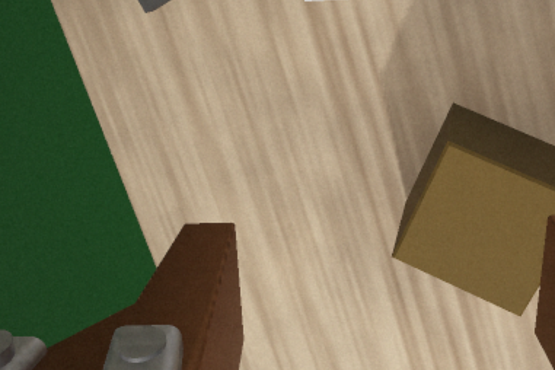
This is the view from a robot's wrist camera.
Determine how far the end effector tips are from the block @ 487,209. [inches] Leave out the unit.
4.0
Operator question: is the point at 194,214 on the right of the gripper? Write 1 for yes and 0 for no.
0
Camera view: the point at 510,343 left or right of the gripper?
right
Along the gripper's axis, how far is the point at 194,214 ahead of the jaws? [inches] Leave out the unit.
6.2
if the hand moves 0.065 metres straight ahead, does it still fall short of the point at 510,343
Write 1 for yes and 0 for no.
1
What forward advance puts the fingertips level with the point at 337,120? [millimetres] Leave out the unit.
144
